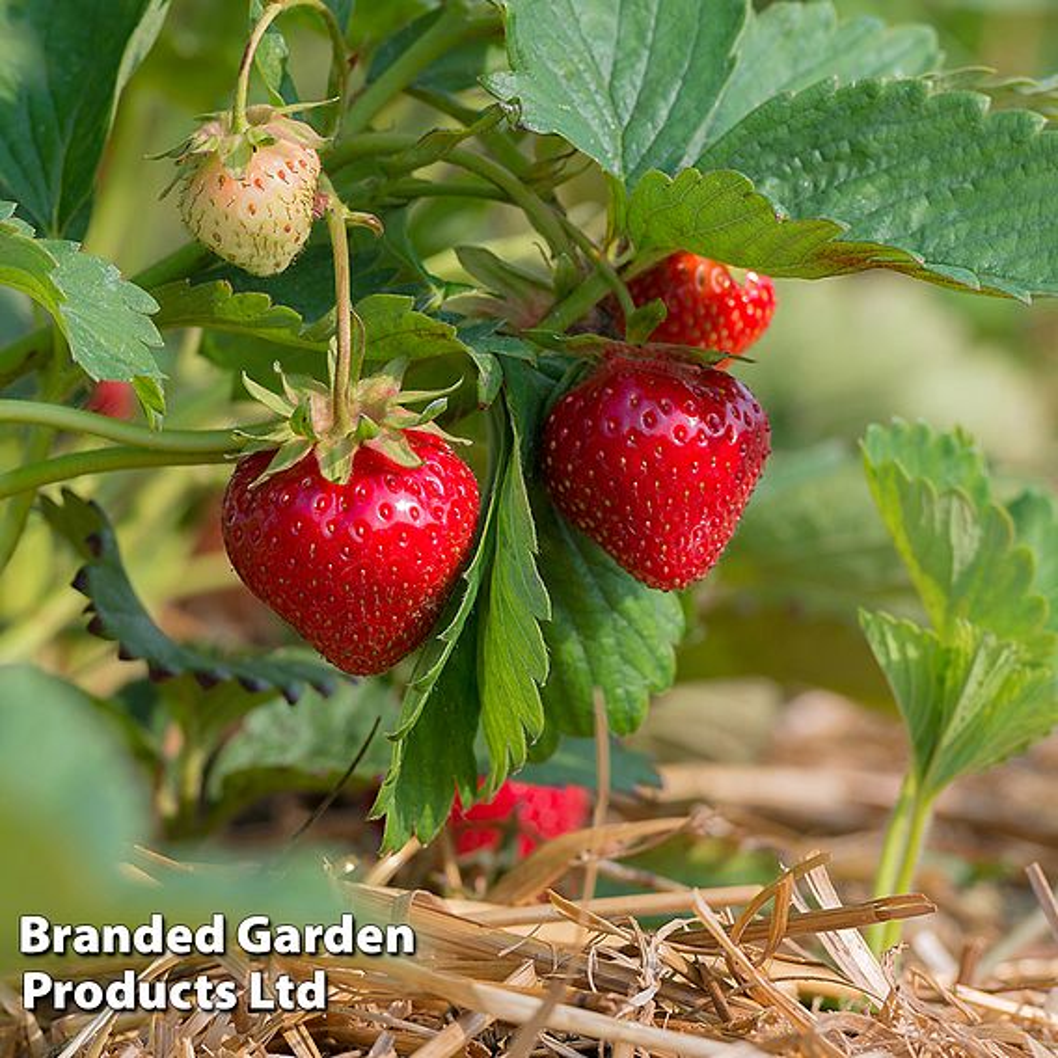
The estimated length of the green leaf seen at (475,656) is 3 inches.
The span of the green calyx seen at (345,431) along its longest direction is 1 inch.
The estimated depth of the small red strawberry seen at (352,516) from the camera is 13 inches.
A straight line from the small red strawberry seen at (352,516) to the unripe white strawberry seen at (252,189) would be 2 inches long.
